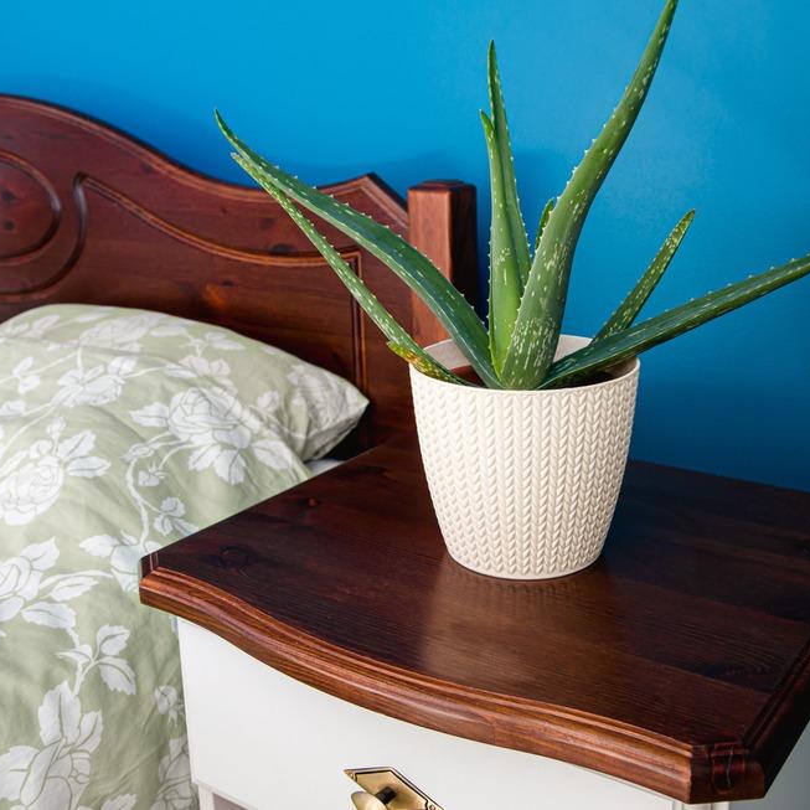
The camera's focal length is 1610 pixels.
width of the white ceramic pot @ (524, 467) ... 15 cm
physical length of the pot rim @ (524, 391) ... 16 cm
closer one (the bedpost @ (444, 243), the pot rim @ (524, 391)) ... The pot rim
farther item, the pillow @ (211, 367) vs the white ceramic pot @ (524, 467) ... The pillow
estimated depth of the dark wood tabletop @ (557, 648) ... 108 cm
